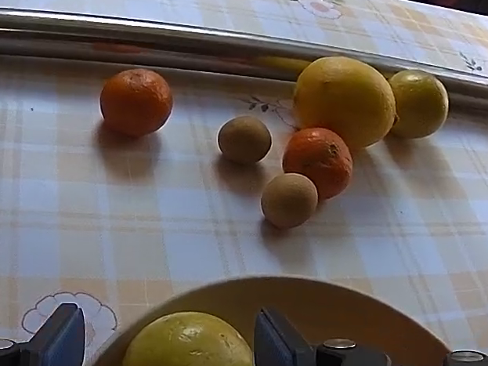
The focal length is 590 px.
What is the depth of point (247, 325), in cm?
23.3
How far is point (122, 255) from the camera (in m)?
0.261
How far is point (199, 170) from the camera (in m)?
0.310
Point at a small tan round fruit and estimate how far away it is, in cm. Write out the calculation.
Location: (287, 203)
Edges: (261, 201), (318, 201)
Span in the image = 318 − 261 = 57 px
True span ≈ 2.9 cm
Depth = focal length × true span / span in the image = 590 × 2.9 / 57 = 30.0 cm
